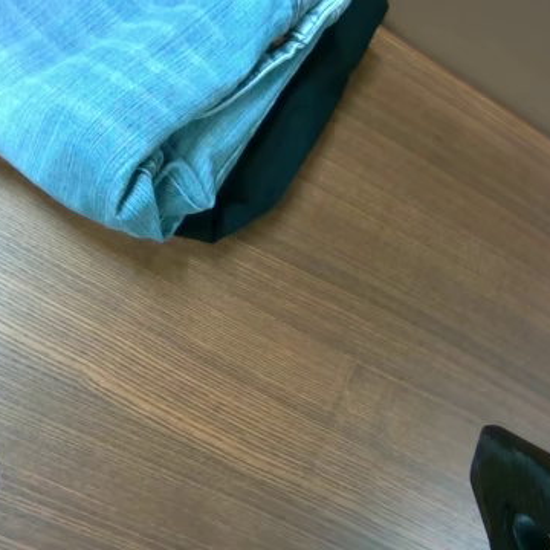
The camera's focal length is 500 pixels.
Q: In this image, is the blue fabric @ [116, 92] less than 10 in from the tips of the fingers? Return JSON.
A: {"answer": true}
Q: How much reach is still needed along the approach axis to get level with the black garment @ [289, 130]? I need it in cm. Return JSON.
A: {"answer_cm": 28.0}
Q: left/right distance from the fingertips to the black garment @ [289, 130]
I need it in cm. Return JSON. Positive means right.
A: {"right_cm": 3.6}
